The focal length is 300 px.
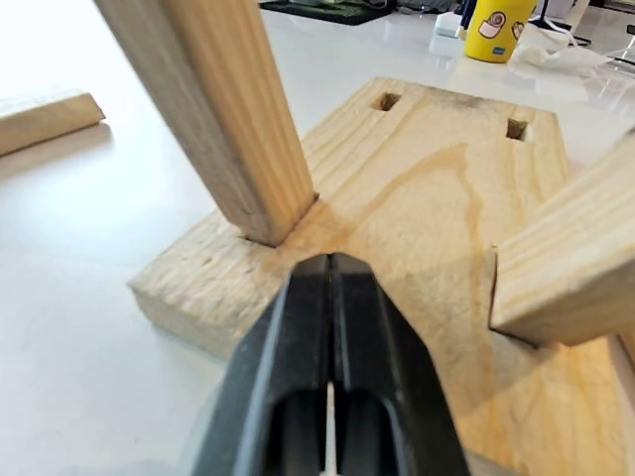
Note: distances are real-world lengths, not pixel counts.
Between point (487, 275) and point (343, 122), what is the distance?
0.124 meters

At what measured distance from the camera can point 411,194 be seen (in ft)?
0.440

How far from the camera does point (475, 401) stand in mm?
77

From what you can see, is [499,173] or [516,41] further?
[516,41]

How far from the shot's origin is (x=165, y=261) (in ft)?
0.333

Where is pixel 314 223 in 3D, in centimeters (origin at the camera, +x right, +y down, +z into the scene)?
(-0.3, -1.2, 11.9)

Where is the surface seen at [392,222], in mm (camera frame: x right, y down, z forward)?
(29, -12, 121)

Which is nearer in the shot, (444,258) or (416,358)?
(416,358)

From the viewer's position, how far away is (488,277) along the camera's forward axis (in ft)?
0.340

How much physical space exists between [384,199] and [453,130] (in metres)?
0.084

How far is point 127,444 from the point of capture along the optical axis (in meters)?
0.086

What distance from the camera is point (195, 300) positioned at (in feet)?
0.300

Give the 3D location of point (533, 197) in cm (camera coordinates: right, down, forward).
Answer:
(9.6, -2.5, 13.6)

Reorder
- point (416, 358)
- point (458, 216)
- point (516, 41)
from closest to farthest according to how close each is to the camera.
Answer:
point (416, 358), point (458, 216), point (516, 41)

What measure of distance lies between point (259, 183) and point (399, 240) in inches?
2.21

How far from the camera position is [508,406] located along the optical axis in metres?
0.077

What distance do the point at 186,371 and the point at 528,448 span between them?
98mm

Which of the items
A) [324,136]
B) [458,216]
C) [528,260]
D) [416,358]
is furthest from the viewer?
[324,136]

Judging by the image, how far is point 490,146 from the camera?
16.7 cm

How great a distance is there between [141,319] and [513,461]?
12.0cm

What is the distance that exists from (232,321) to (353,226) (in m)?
0.059

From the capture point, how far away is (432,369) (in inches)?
2.39
